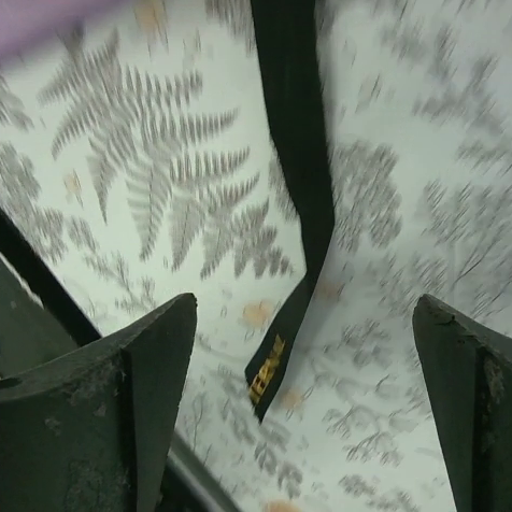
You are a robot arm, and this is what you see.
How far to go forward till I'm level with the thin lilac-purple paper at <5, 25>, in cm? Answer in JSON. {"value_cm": 13.8}
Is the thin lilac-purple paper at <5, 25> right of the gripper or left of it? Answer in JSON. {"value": "left"}
